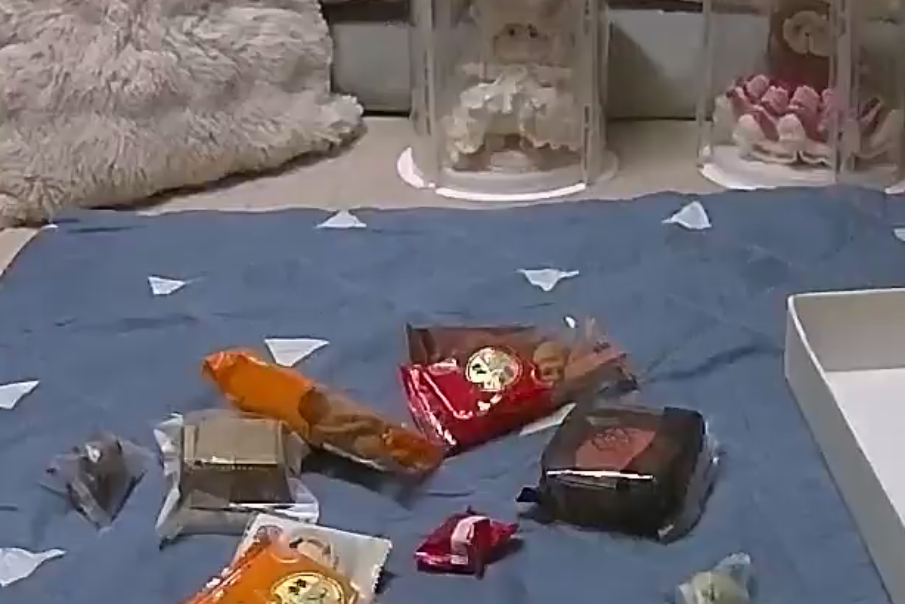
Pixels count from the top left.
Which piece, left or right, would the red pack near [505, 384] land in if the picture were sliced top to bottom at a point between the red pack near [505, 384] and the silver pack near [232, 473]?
right
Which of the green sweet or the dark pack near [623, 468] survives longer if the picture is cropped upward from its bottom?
the dark pack
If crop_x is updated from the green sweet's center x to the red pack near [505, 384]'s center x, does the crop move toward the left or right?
left
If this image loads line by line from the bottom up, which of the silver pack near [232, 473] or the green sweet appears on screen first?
the green sweet
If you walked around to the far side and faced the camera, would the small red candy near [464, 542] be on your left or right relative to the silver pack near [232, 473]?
left
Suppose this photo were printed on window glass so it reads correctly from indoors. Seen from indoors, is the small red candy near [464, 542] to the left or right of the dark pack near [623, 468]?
left
